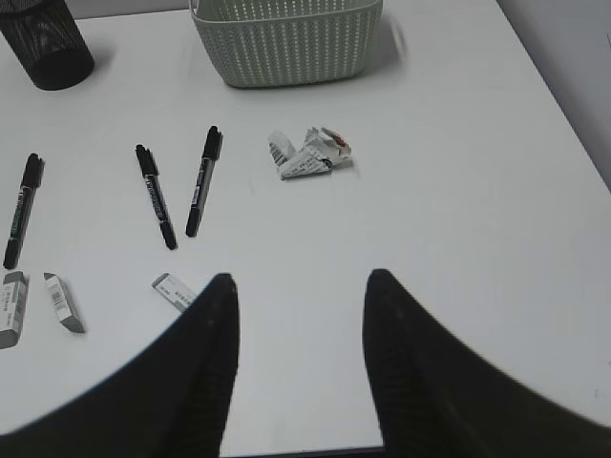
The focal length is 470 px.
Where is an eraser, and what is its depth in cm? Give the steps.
Position in the image: (174, 291)
Edges: (166, 299), (181, 281)
Size in pixels = √((181 - 166)² + (299 - 281)²) = 23 px
Actual size ≈ 1.8 cm
Depth = focal length × actual size / size in pixels = 470 × 1.8 / 23 = 36.8 cm
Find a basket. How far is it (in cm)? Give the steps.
Position in the image: (287, 43)
Edges: (203, 44), (373, 44)
Size in pixels = 373 - 203 = 170 px
Actual size ≈ 17.9 cm
Depth = focal length × actual size / size in pixels = 470 × 17.9 / 170 = 49.5 cm
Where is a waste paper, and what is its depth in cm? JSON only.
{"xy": [310, 154], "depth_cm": 44.0}
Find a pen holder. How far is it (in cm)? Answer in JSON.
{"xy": [48, 43], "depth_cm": 54.0}
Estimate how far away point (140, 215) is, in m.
0.433
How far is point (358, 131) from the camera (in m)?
0.478
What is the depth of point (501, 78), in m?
0.508
